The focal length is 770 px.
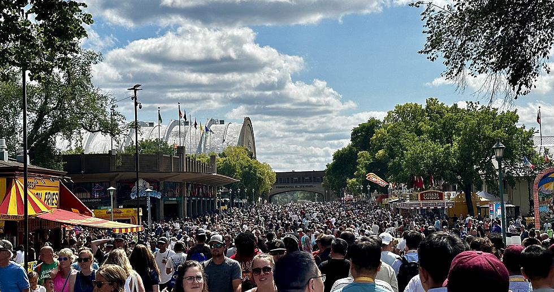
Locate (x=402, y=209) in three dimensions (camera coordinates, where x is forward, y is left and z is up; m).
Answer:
(70.50, -11.48, -5.83)

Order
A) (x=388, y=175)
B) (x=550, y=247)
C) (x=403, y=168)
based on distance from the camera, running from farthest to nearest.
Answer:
(x=388, y=175) > (x=403, y=168) > (x=550, y=247)

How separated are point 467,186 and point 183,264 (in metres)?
51.7

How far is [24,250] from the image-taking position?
60.5ft

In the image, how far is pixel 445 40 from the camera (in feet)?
48.0

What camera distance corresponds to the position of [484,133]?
54406mm

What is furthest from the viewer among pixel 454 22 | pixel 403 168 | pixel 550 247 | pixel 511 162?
pixel 403 168

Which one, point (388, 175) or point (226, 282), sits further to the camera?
point (388, 175)

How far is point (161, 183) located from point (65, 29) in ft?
196

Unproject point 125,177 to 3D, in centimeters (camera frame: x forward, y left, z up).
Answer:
(6706, 1318, -270)

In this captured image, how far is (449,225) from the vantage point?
47.7 metres

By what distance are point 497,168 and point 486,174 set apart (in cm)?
103

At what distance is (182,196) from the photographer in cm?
7938

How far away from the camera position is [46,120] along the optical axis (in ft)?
154

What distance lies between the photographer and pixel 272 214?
71.4 m

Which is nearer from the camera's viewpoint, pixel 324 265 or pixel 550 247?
pixel 550 247

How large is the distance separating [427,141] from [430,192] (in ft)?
43.8

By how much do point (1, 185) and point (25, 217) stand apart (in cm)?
800

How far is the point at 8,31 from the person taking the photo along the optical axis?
1328cm

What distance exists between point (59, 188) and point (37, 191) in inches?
124

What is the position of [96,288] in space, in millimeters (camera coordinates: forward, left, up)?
(6773, 1584, -1255)

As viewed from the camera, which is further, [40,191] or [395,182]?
[395,182]

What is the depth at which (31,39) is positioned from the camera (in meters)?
13.6
